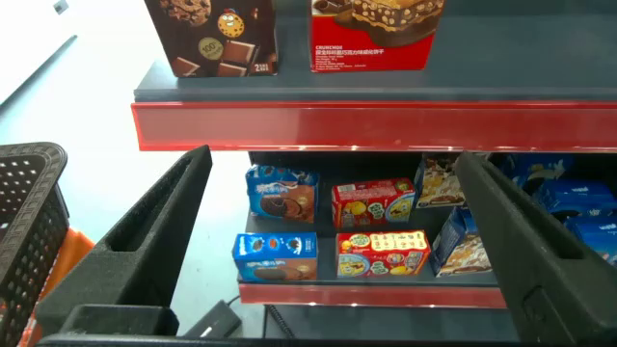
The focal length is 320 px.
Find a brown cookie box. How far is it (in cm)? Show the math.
Location: (215, 32)
Opposite edges: (160, 38), (275, 38)
Apparent size = 275 − 160 = 115 px
Real size ≈ 8.5 cm
Distance from the camera = focal length × real size ÷ apparent size = 320 × 8.5 ÷ 115 = 23.7 cm
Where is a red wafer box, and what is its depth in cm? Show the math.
Location: (371, 34)
Opposite edges: (311, 36), (433, 36)
Apparent size = 433 − 311 = 122 px
Real size ≈ 9.3 cm
Distance from the camera = focal length × real size ÷ apparent size = 320 × 9.3 ÷ 122 = 24.4 cm
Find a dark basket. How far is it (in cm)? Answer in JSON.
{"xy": [33, 162], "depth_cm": 29.0}
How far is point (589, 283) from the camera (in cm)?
7.3
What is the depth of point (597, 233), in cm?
47.9
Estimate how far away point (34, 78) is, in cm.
167.1
